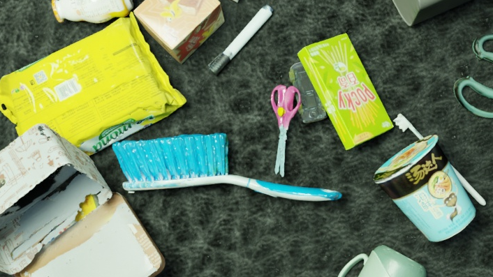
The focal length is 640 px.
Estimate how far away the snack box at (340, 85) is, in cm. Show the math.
Opposite edges: (320, 41), (370, 139)
Real span parallel to the image plane ≈ 15.8 cm
Apparent span = √((370 − 320)² + (139 − 41)²) = 110 px
Distance from the camera = focal length × real span / apparent span = 640 × 15.8 / 110 = 91.9 cm
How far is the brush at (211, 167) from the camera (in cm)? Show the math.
Opposite edges: (122, 184), (342, 196)
Real span parallel to the image plane ≈ 31.0 cm
Apparent span = √((342 − 122)² + (196 − 184)²) = 220 px
Distance from the camera = focal length × real span / apparent span = 640 × 31.0 / 220 = 90.2 cm
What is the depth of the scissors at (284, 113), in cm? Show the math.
Opposite edges: (283, 84), (283, 177)
Real span parallel to the image plane ≈ 13.2 cm
Apparent span = 177 − 84 = 93 px
Distance from the camera = focal length × real span / apparent span = 640 × 13.2 / 93 = 90.8 cm
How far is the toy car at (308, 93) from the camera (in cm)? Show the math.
Opposite edges: (291, 65), (317, 121)
Real span parallel to the image plane ≈ 8.9 cm
Apparent span = √((317 − 291)² + (121 − 65)²) = 62 px
Distance from the camera = focal length × real span / apparent span = 640 × 8.9 / 62 = 91.9 cm
